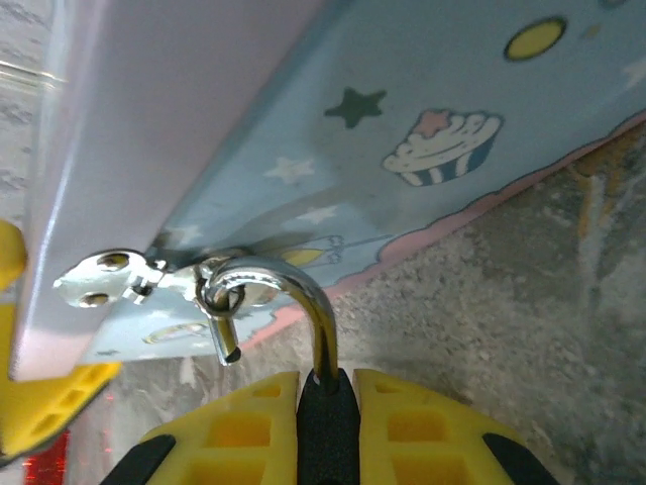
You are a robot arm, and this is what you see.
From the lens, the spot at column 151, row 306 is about 94 mm away.
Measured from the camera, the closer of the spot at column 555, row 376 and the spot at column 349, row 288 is the spot at column 555, row 376.
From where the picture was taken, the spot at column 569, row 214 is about 70 mm away.
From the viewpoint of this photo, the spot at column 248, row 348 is 154 mm away.
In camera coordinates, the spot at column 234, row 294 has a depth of 86 mm.
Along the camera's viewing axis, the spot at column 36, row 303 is 79 mm out.
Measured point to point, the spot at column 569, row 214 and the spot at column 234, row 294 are 67 mm apart.
